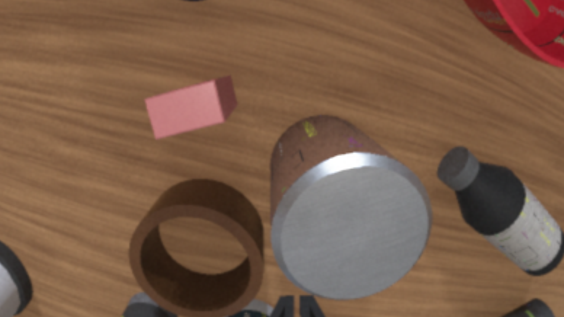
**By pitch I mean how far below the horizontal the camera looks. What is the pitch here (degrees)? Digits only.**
74

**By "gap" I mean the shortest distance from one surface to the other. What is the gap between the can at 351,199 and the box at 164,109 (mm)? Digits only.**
36

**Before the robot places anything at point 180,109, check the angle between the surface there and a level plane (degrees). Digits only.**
0

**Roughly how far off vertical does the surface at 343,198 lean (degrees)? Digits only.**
90

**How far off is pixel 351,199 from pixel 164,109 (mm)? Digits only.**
98

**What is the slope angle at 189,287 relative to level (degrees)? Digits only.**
90

